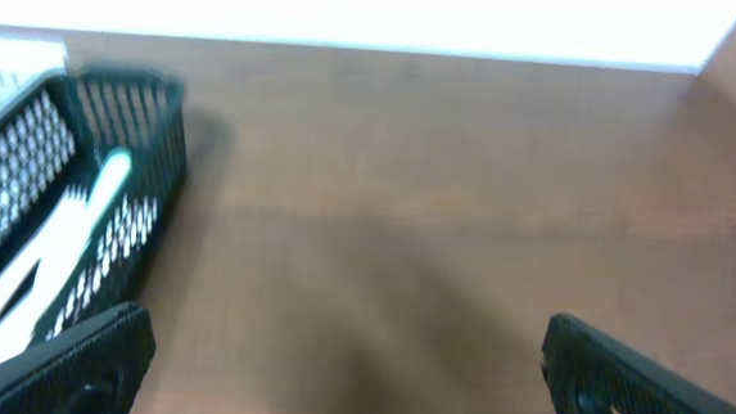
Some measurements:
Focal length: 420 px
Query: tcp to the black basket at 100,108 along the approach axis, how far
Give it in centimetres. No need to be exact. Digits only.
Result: 30
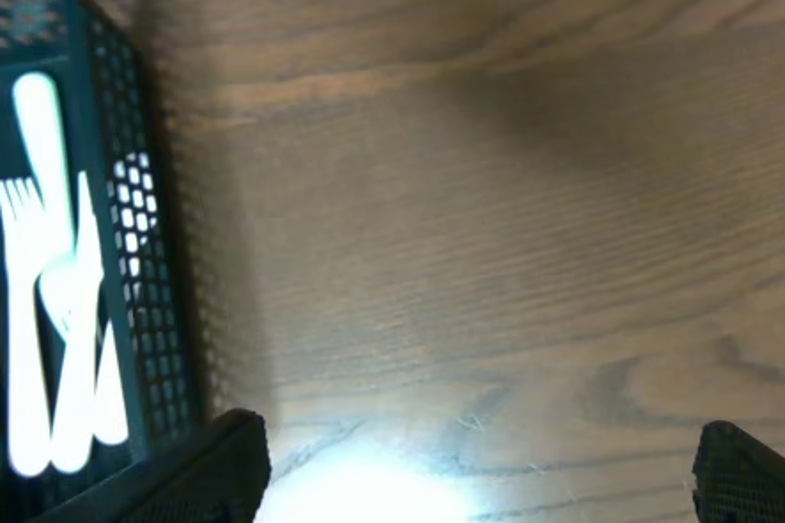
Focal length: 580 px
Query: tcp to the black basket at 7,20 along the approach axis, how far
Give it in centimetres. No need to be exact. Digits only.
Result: 25
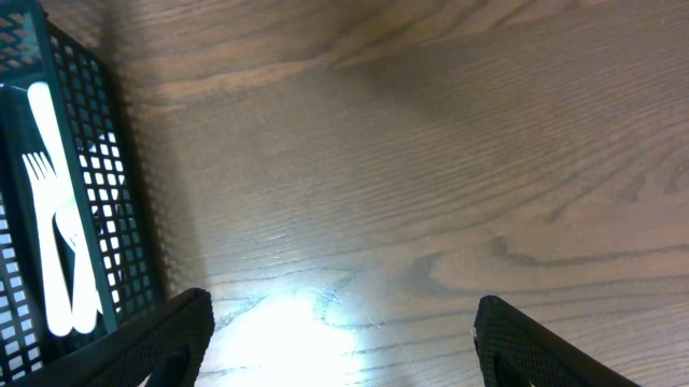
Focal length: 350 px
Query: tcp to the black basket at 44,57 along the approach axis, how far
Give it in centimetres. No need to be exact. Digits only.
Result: 17
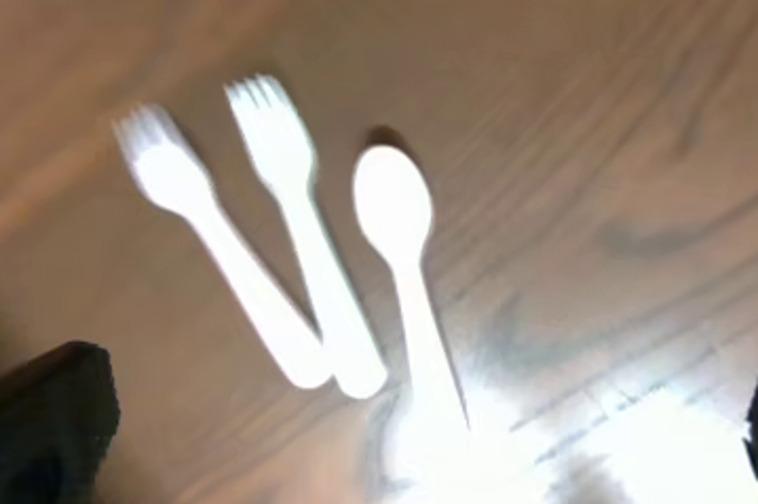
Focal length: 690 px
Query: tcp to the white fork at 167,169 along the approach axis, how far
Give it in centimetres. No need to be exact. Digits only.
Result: 23
